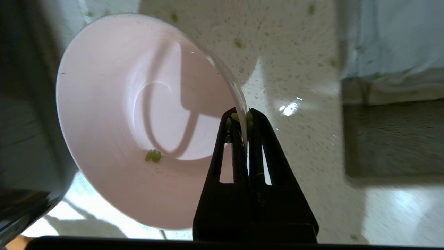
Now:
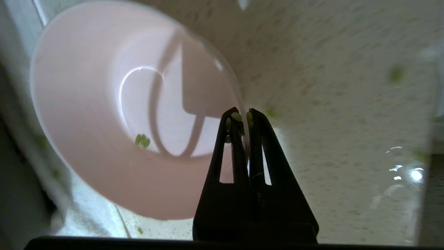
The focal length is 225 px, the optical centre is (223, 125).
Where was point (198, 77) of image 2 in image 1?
[187, 28]
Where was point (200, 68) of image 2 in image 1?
[188, 21]
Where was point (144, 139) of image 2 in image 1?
hidden
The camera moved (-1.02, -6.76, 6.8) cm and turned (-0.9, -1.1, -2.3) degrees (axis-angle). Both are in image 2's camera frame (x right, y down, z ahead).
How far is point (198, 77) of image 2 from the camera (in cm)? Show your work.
Same point in image 1: (187, 28)
Lens distortion: small
With the camera's turn undone = (187, 28) rotated by (0.9, 1.1, 2.3) degrees = (195, 23)
Shift in y = 23 - 77 = -54 px
Pixels from centre = 23 - 125 = -102 px
Depth = (focal length * move down - pixels from centre * move ahead) / shift = (225 * (-6.76) - (-102) * 6.8) / (-54) = (-1521 - (-693.6)) / (-54) = -827.4 / (-54) = 15.3 cm
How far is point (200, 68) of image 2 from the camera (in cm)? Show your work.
Same point in image 1: (188, 21)
Lens distortion: small
With the camera's turn undone = (188, 21) rotated by (0.9, 1.1, 2.3) degrees = (196, 16)
Shift in y = 16 - 68 = -52 px
Pixels from centre = 16 - 125 = -109 px
Depth = (focal length * move down - pixels from centre * move ahead) / shift = (225 * (-6.76) - (-109) * 6.8) / (-52) = (-1521 - (-741.2)) / (-52) = -779.8 / (-52) = 15.0 cm
